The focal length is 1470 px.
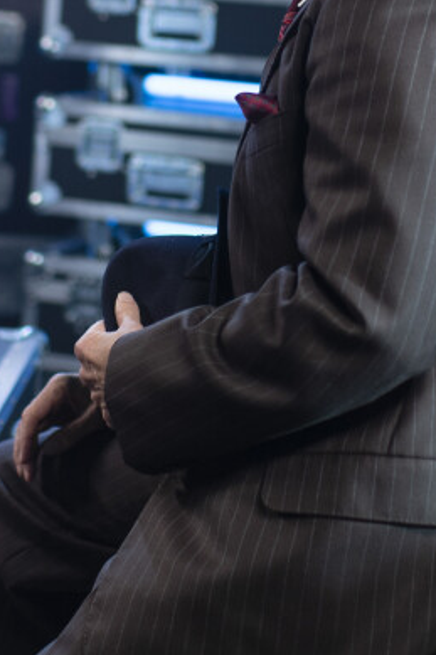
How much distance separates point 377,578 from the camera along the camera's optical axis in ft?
4.28

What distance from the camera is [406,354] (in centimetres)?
126

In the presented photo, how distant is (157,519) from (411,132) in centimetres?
45

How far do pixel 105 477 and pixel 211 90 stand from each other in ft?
7.74

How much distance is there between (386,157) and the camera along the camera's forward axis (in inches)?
48.9

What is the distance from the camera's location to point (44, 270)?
406 cm

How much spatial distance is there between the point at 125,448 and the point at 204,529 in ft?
0.35

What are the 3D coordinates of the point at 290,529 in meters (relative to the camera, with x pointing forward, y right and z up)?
(1.33, 0.06, -0.18)

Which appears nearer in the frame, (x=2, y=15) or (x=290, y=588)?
(x=290, y=588)

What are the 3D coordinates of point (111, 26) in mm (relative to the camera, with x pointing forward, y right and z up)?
(3971, -291, 825)

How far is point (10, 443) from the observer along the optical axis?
1.90 m

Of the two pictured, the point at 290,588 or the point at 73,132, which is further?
the point at 73,132

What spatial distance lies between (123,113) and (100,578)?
8.68ft

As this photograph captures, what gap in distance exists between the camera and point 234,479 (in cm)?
138

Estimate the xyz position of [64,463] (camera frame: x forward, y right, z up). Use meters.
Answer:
(1.78, -0.18, -0.16)

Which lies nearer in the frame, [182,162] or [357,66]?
[357,66]

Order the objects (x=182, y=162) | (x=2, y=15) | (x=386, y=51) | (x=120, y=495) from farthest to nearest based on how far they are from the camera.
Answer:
(x=2, y=15) → (x=182, y=162) → (x=120, y=495) → (x=386, y=51)

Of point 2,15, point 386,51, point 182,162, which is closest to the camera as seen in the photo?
point 386,51

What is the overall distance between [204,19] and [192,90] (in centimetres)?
21

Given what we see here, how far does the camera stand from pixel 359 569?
1.30 m

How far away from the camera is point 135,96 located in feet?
13.2

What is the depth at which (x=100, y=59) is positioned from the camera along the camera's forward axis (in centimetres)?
400

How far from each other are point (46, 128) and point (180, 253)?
7.87 feet
